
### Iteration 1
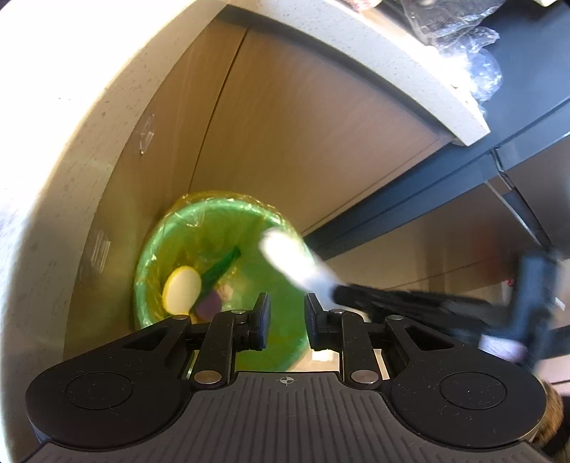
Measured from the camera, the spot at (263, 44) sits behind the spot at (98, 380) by 20 cm.
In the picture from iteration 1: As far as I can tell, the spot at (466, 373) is 5 cm from the camera.

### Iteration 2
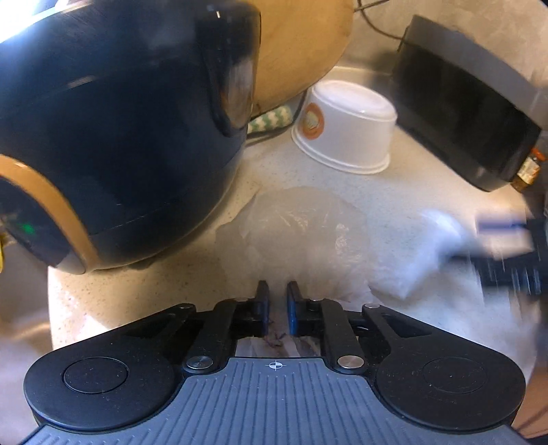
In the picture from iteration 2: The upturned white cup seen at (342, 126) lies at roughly 27 cm from the camera.
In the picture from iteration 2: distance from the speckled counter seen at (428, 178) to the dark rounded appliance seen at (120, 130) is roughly 37 cm
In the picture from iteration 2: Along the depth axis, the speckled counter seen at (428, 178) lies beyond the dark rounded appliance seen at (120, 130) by 23 cm.
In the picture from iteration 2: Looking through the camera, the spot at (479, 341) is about 17 cm away.
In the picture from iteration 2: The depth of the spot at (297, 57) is 28 cm.
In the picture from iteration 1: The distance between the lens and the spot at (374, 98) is 32 cm.
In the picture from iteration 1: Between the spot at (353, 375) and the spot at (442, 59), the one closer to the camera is the spot at (353, 375).
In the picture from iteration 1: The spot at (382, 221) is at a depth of 59 cm.
